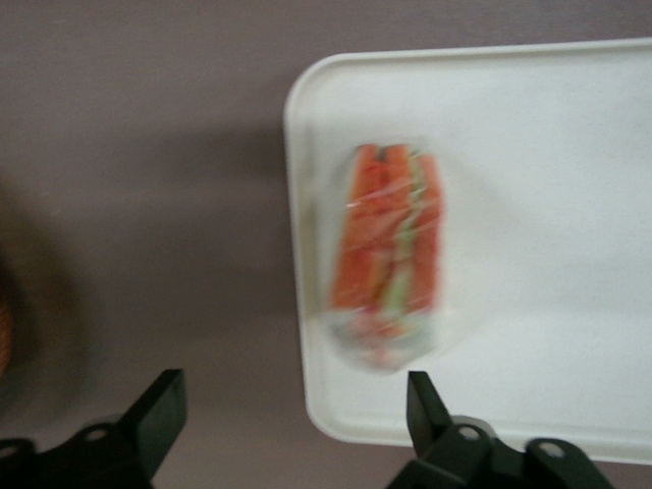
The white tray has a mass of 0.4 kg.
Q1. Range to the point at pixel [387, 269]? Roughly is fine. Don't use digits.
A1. Twenty-four centimetres

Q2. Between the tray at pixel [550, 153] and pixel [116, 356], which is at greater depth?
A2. Pixel [116, 356]

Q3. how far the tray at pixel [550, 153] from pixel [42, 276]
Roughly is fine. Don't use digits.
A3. Thirty-six centimetres

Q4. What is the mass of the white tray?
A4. The white tray has a mass of 0.4 kg.

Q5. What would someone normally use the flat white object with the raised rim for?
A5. Holding or carrying things

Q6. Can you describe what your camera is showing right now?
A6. A clear-wrapped package of orange-red and green sticks lies on a white tray on a greyish surface, with two black gripper fingers at the bottom and a blurry round brownish thing at the left edge.

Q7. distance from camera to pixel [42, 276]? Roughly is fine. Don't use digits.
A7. Thirty centimetres

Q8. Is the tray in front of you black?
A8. No, the tray is white.

